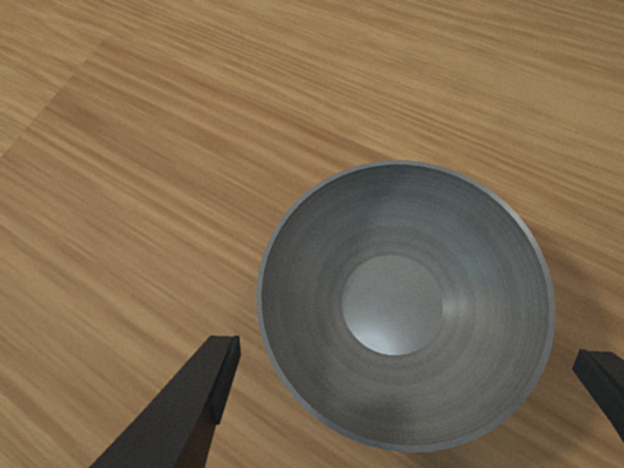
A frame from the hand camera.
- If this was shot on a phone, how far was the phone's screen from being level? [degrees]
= 20
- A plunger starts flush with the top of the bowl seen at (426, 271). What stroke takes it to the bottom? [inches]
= 1.5
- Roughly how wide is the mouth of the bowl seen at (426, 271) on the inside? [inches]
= 4.6
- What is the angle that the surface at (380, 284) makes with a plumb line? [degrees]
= 90
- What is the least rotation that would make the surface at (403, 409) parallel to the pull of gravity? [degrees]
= 43
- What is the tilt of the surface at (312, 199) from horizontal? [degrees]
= 79
